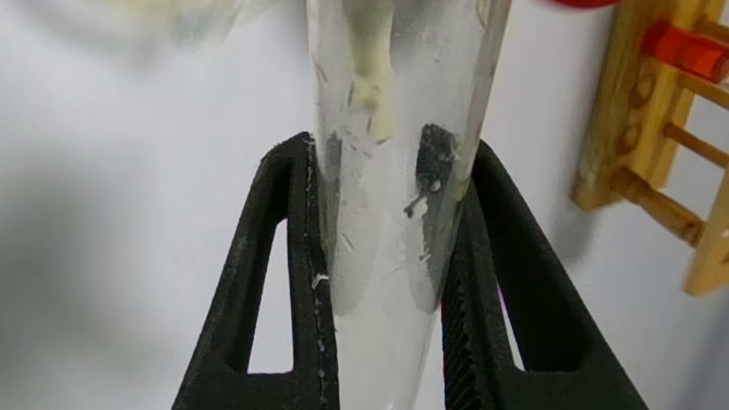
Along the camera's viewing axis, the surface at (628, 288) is 50.3 cm out.
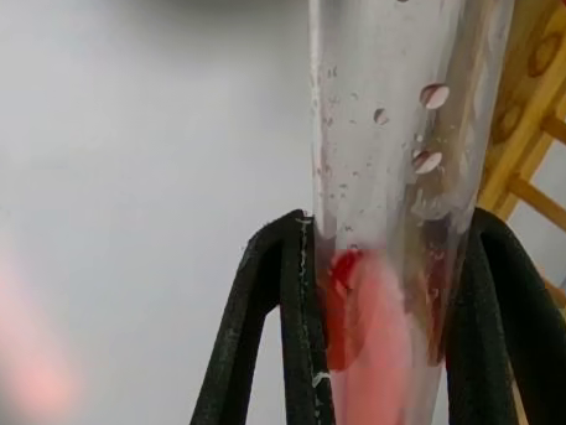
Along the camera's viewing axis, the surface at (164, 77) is 21.9 cm out.
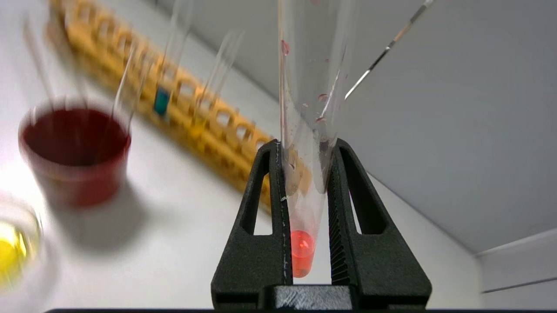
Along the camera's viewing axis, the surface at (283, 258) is 8.5 cm out.
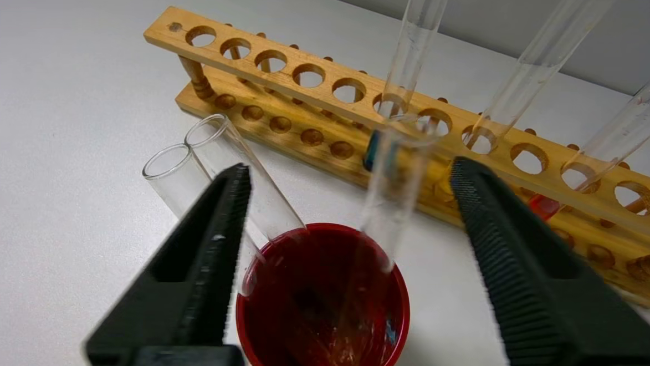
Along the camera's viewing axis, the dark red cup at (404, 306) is 16.9 cm out.
